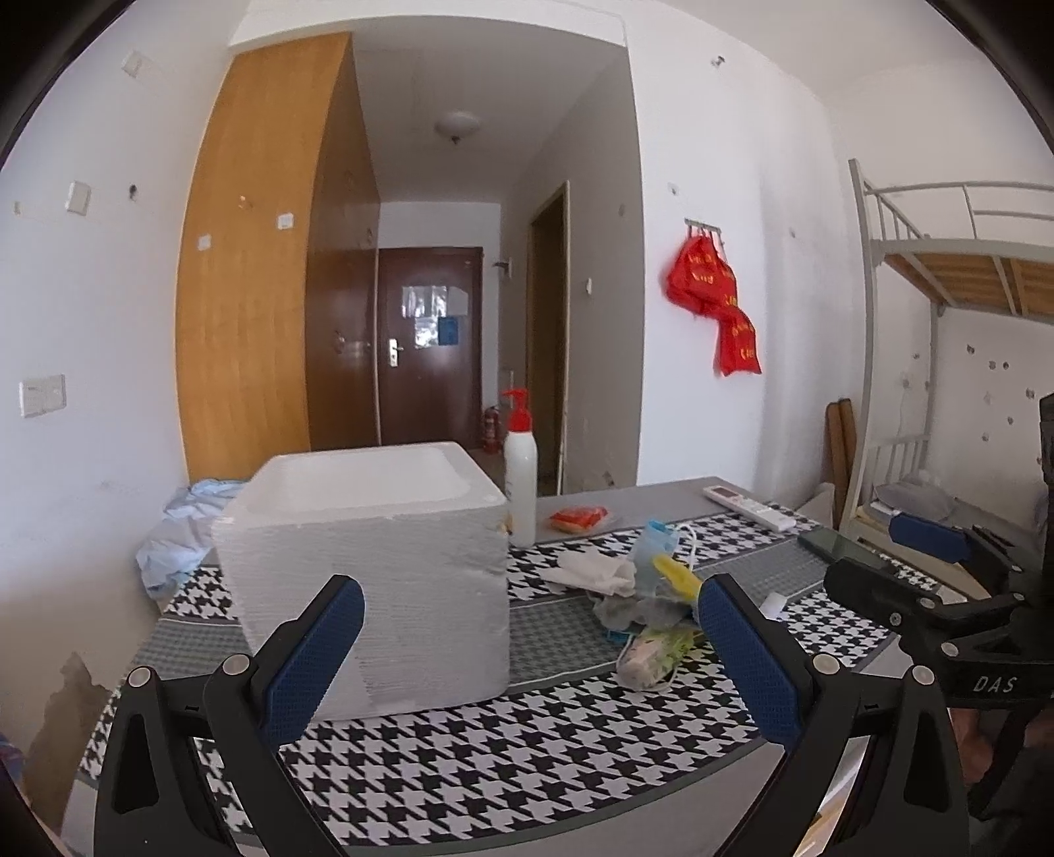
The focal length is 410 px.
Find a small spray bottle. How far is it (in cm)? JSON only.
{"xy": [521, 450], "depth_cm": 48.5}
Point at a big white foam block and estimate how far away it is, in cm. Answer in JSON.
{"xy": [412, 522], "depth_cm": 21.1}
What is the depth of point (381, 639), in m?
0.220
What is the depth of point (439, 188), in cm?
304.2
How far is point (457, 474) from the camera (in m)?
0.286
